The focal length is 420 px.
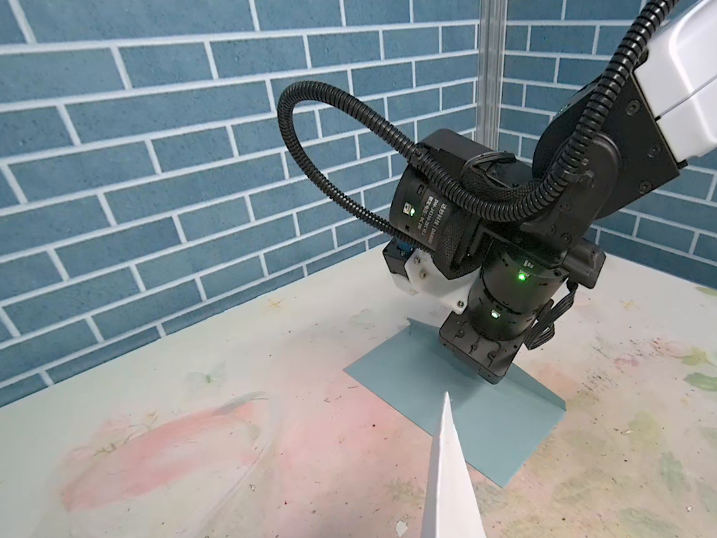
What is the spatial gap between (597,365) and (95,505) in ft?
1.646

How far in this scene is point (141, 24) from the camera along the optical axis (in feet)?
1.687

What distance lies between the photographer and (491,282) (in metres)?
0.294

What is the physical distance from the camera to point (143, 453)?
0.427 metres

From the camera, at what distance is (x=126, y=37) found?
1.677 feet

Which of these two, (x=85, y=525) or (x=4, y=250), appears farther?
(x=4, y=250)

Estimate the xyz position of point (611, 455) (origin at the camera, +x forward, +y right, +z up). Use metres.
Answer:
(0.333, 0.230, -0.158)

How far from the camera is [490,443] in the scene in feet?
1.199

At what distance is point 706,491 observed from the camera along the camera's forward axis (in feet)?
0.946

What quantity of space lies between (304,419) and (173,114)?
359 mm

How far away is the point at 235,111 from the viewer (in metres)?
0.588

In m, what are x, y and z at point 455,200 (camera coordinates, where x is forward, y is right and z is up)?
(0.271, 0.063, 0.040)

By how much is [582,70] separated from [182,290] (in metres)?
0.676

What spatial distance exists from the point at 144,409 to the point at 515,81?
0.748m

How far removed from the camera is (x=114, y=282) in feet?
1.873

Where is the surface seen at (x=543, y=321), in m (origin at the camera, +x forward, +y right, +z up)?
(0.317, 0.149, -0.040)

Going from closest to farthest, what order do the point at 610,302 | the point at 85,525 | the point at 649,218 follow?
the point at 85,525
the point at 610,302
the point at 649,218

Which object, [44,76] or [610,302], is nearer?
[44,76]

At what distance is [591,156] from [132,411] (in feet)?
1.599

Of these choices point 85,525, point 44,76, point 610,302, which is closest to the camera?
point 85,525

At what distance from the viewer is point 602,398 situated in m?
0.389

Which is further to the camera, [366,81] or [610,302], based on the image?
[366,81]

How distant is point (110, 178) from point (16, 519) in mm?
324
